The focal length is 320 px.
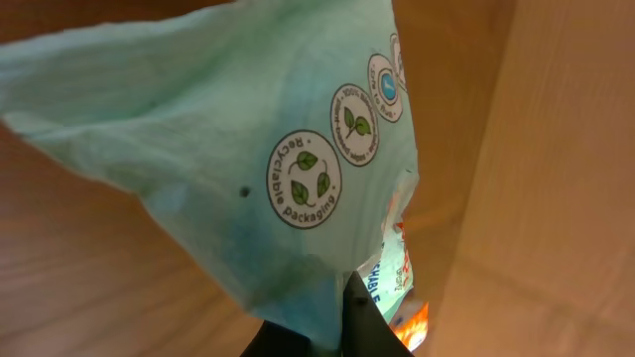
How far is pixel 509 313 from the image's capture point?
0.490 m

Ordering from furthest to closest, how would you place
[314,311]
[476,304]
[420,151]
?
[476,304], [420,151], [314,311]

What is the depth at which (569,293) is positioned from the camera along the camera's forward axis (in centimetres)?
44.1

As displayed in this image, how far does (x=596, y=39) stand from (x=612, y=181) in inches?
6.85

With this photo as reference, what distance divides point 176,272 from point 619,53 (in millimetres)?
511

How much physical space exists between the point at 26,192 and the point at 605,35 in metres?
0.545

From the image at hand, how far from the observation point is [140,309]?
168 millimetres

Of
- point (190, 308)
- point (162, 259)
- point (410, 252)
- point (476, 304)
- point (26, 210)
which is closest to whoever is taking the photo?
point (26, 210)

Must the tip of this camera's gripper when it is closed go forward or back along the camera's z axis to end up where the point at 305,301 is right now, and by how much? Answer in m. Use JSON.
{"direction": "back", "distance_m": 0.027}

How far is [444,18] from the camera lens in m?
0.309

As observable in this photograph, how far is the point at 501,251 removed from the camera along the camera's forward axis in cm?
47.8

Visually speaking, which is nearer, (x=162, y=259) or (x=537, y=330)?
(x=162, y=259)

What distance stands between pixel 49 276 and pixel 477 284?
549 millimetres

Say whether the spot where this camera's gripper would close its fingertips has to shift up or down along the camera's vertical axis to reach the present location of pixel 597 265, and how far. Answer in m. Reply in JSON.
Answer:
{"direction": "down", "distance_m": 0.081}

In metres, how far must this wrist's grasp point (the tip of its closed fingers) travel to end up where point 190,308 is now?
0.129

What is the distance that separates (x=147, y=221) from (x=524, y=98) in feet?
1.570

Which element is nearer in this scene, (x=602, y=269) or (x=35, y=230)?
(x=35, y=230)

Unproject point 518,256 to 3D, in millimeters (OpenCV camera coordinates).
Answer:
(297, 116, 466)

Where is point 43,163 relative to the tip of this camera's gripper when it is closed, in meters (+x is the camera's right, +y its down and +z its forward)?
(-0.105, -0.040, 0.028)

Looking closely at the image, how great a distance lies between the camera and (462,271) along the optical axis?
1.726ft

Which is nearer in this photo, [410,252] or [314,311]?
[314,311]

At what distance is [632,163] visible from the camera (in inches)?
15.05

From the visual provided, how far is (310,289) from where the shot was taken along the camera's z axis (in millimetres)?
69

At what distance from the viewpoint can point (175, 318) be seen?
0.607 ft

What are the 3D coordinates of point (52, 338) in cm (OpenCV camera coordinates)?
(-11.7, 7.2, 14.3)

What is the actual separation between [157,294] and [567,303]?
526 mm

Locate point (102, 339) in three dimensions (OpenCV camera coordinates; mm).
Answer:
(-105, 81, 159)
